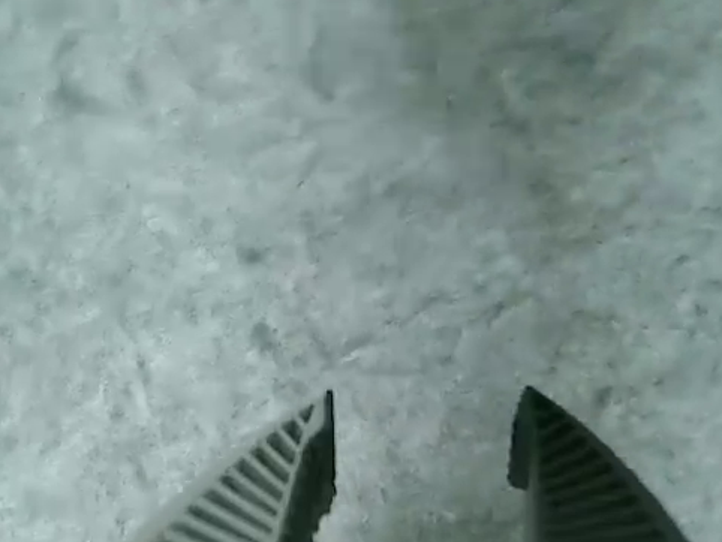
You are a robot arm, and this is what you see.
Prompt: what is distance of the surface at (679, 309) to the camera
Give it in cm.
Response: 22.5 cm

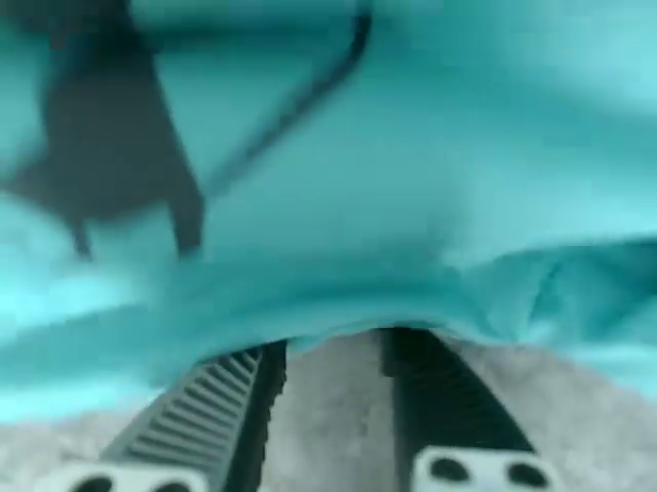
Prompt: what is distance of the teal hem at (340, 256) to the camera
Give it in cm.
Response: 11.0 cm

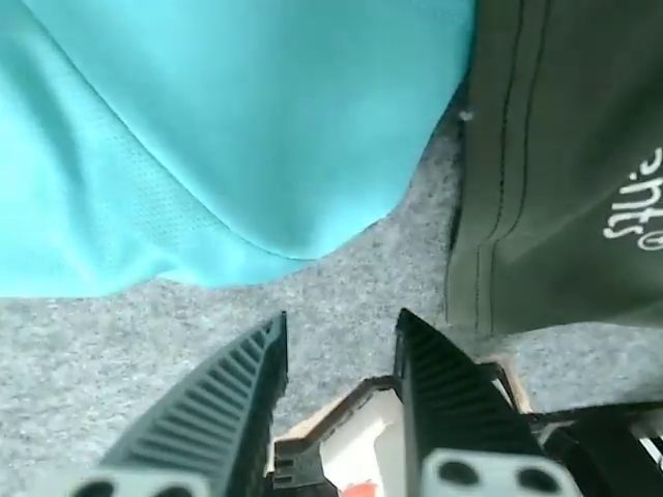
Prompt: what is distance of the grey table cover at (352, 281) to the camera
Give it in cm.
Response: 17.7 cm

